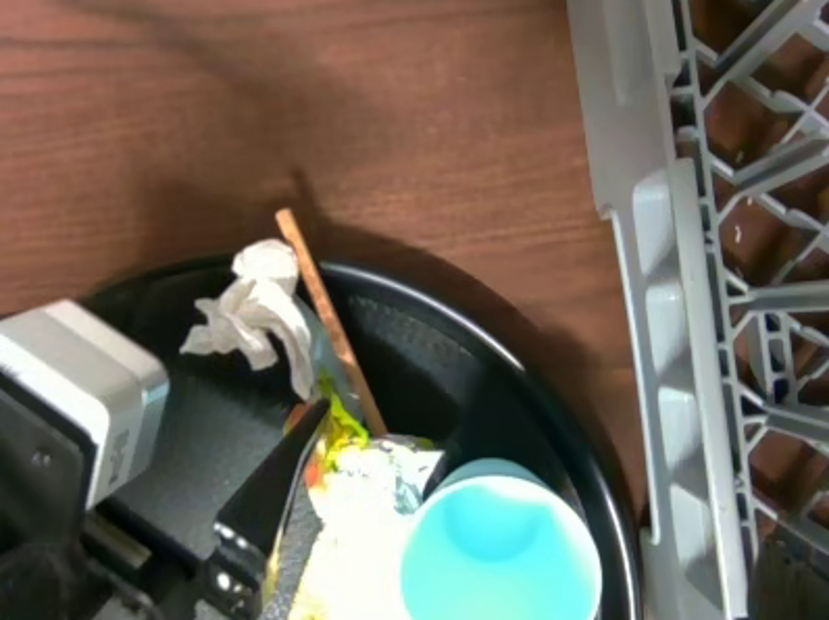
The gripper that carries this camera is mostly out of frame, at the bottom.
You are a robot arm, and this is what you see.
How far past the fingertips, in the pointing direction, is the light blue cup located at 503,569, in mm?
Approximately 174 mm.
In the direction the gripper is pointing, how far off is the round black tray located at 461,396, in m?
0.222 m in the pointing direction.
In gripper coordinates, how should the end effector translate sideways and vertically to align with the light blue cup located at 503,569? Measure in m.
The in-plane displacement from the gripper axis to the light blue cup located at 503,569 amounts to 0.044 m right and 0.154 m down.
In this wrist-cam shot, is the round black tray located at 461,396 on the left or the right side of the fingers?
I'm going with right.
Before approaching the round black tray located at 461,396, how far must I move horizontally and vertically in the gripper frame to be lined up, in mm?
The gripper should go 25 mm right and 89 mm down.
